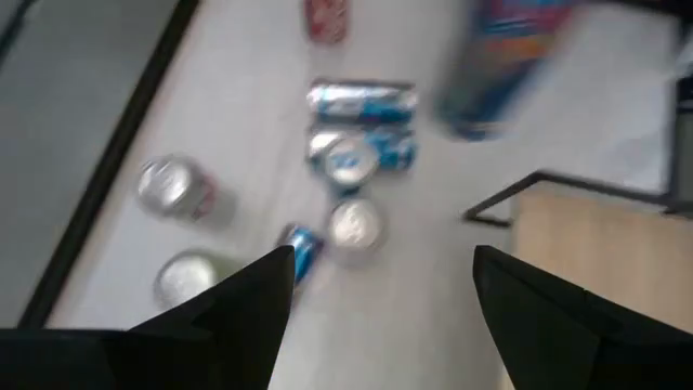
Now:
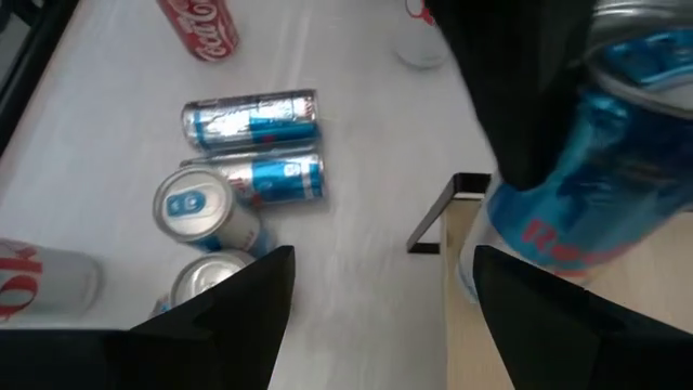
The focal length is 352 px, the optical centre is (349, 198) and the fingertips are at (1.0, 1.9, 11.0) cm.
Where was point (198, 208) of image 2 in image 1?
[353, 166]
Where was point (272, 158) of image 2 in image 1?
[381, 136]
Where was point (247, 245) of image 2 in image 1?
[365, 196]
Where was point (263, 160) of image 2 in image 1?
[374, 136]
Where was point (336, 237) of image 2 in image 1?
[412, 201]
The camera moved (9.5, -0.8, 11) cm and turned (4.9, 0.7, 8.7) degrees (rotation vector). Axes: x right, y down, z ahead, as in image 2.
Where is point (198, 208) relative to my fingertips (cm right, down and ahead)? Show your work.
In image 1: (353, 166)
Lens distortion: small
With the camera's turn undone = (353, 166) rotated by (-4.9, -0.7, -8.7) degrees = (346, 196)
Parallax in x = 346 - 198 = 148 px
Pixels from centre = 346 - 349 = -3 px
Depth = (focal length * move right - pixels from centre * move ahead) / parallax = (352 * 9.5 - (-3) * 11) / 148 = (3344 - (-33)) / 148 = 3377 / 148 = 22.8 cm
Right of the camera = (x - centre x) * depth / focal length = (198 - 349) * 22.8 / 352 = -9.8 cm
Down from the camera = (y - centre y) * depth / focal length = (208 - 198) * 22.8 / 352 = 0.6 cm
From the fingertips = (right, down, depth) - fingertips = (-9.8, 0.6, 22.8) - (1.0, 1.9, 11.0) = (-10.8, -1.3, 11.8) cm
Between the fingers? no
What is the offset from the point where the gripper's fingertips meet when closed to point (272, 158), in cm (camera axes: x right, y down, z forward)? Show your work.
In image 1: (381, 136)
Lens distortion: small
With the camera's turn undone = (381, 136) rotated by (-4.9, -0.7, -8.7) degrees = (369, 163)
Parallax in x = 369 - 272 = 97 px
Pixels from centre = 369 - 349 = 20 px
Depth = (focal length * move right - pixels from centre * move ahead) / parallax = (352 * 9.5 - 20 * 11) / 97 = (3344 - 220) / 97 = 3124 / 97 = 32.2 cm
Right of the camera = (x - centre x) * depth / focal length = (272 - 349) * 32.2 / 352 = -7.0 cm
Down from the camera = (y - centre y) * depth / focal length = (158 - 198) * 32.2 / 352 = -3.7 cm
From the fingertips = (right, down, depth) - fingertips = (-7.0, -3.7, 32.2) - (1.0, 1.9, 11.0) = (-8.0, -5.6, 21.2) cm
Between the fingers? no
